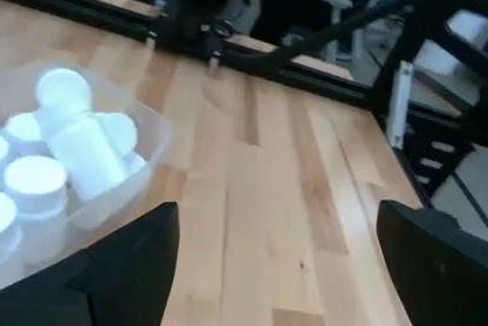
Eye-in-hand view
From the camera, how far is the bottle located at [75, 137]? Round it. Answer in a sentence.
The camera is separated from the bottle located at [75, 137] by 10in.
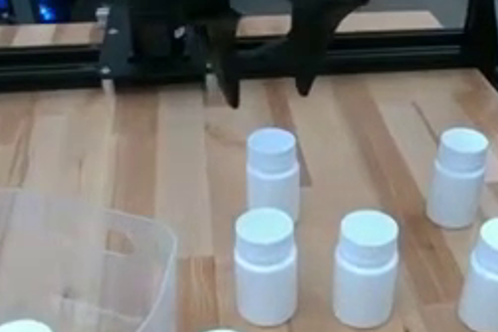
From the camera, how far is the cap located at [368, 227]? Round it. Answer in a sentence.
The camera is separated from the cap located at [368, 227] by 16in.
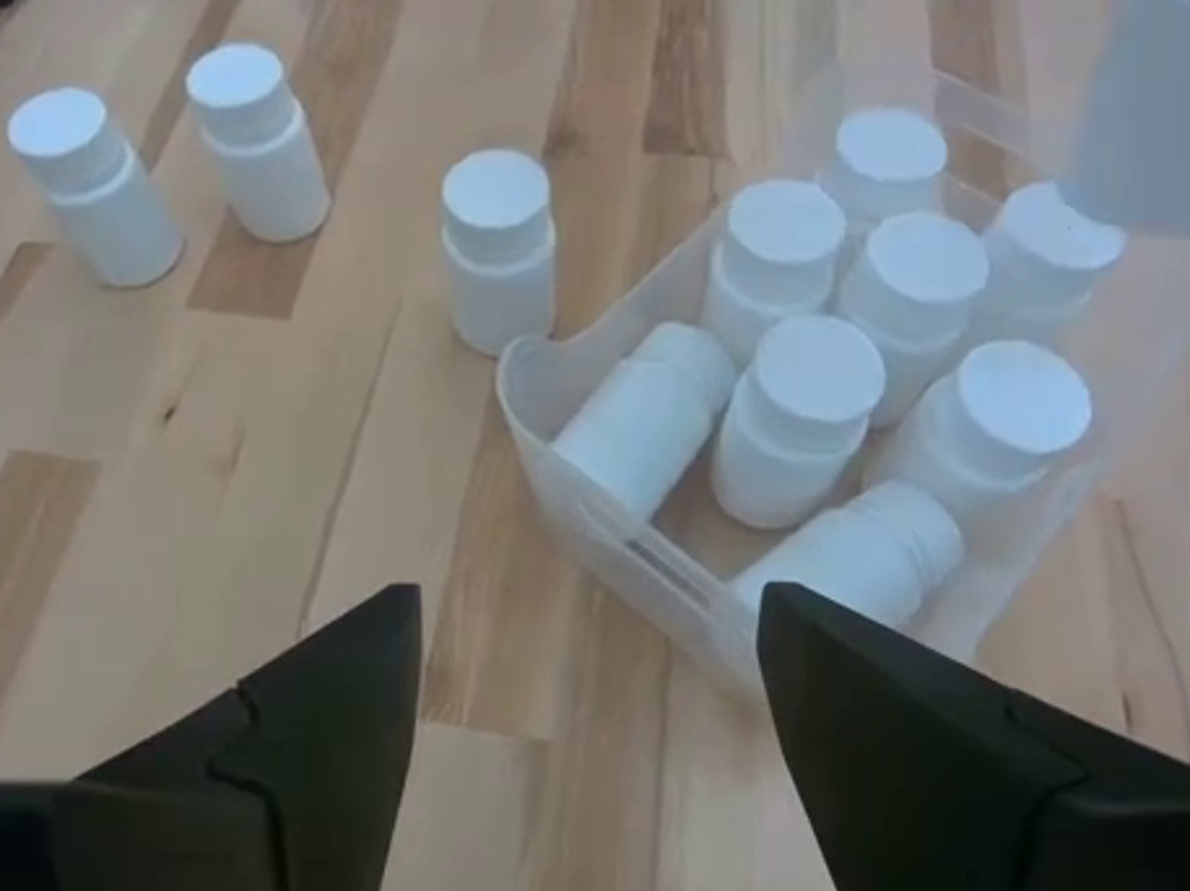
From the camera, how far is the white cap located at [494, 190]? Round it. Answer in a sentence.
The camera is separated from the white cap located at [494, 190] by 11in.
